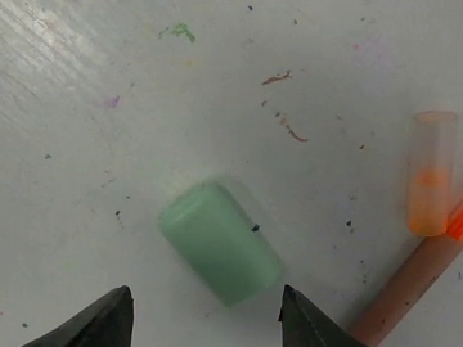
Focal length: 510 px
To approach the orange-red pen at pixel <436, 252>, should a gripper at the image's centre head left or right in the picture?
right

Which image half, left or right, should the arm drop a lid in so it is on the other side from the orange-red pen at pixel <436, 252>?
left

